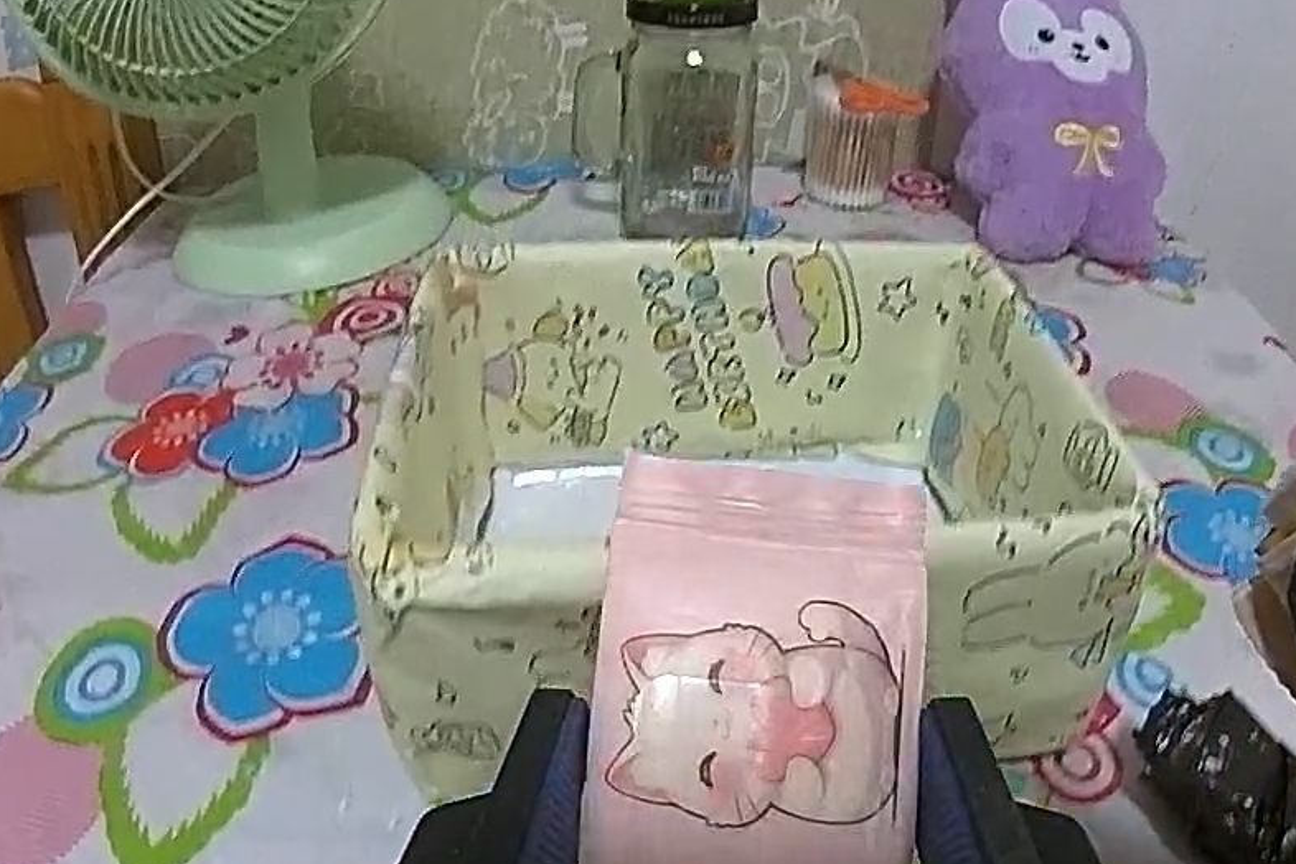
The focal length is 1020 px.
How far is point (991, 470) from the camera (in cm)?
32.5
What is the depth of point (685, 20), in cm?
49.2
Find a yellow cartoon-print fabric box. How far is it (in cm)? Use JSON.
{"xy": [699, 350], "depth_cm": 35.7}
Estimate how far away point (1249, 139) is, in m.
0.707
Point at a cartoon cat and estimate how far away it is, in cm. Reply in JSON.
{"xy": [736, 721], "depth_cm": 11.6}
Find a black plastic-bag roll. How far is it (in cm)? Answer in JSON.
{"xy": [1268, 818], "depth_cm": 24.5}
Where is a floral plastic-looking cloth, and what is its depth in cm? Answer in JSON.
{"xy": [94, 706], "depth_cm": 28.0}
